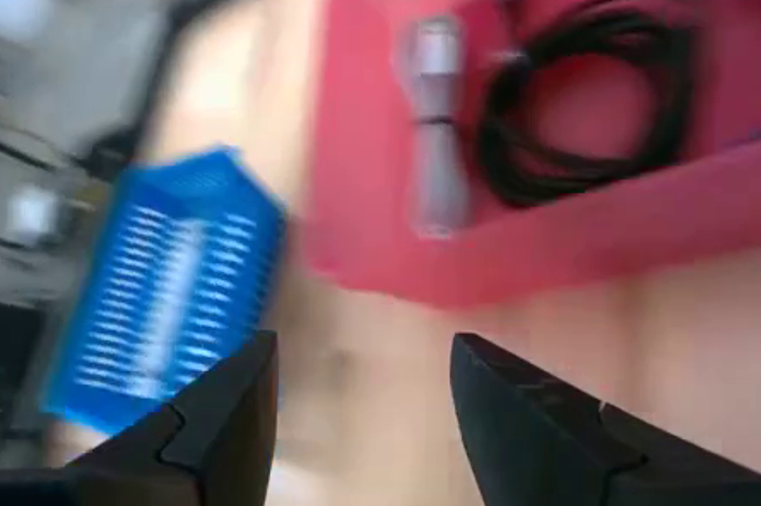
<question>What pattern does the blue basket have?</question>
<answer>It has rows of slots along its base.</answer>
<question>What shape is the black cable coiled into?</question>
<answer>Loop</answer>
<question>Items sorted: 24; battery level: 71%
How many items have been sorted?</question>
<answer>24 items</answer>
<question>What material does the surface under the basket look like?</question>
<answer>Wood</answer>
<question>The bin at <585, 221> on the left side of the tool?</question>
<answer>No</answer>
